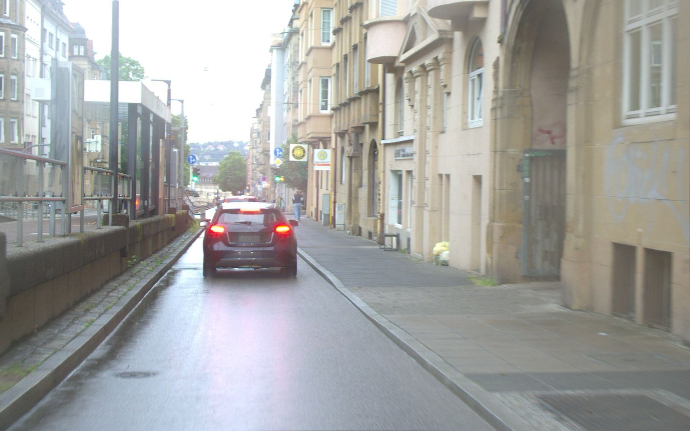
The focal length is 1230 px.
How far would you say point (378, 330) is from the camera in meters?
14.8

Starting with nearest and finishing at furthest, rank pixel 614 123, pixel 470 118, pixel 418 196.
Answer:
pixel 614 123 < pixel 470 118 < pixel 418 196

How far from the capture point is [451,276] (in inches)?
953

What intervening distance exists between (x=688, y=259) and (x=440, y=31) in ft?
52.3

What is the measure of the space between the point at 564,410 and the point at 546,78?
39.3 ft

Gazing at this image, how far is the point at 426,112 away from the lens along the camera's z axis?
1221 inches

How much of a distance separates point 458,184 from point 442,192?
3.19 feet

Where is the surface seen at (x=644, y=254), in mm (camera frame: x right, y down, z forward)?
(3389, 487, 13840)

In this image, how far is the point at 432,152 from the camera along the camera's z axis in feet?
96.3

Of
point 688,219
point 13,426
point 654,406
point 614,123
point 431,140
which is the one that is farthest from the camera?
point 431,140

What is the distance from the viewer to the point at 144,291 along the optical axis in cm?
1854

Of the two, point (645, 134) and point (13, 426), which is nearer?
point (13, 426)

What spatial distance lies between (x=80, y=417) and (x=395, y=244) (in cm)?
2786

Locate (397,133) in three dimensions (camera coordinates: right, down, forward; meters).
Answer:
(1.63, -2.30, 36.73)

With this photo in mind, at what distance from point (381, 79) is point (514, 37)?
18762mm

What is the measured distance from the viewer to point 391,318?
1611cm

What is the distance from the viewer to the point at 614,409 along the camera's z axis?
8640mm

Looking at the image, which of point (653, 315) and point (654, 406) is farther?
point (653, 315)

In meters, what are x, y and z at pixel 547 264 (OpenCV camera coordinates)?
(3.33, 0.85, 19.99)

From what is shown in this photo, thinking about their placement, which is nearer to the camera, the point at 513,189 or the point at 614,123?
the point at 614,123

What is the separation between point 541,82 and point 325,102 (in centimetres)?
3854

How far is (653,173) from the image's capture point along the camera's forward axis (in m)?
13.5

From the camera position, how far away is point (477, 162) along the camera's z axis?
23836 mm
